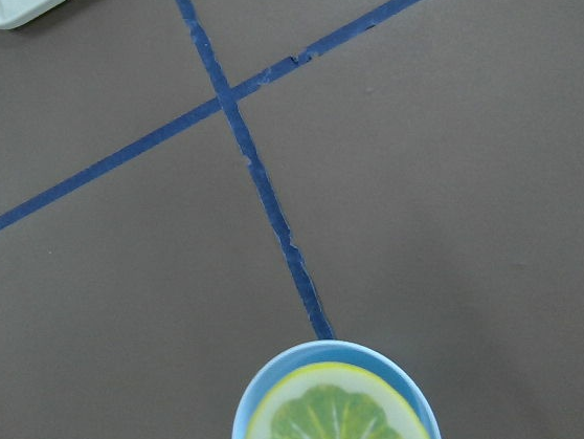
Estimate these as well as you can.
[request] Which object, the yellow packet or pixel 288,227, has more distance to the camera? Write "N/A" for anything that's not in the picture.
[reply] N/A
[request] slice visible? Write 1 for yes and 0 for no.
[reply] 1
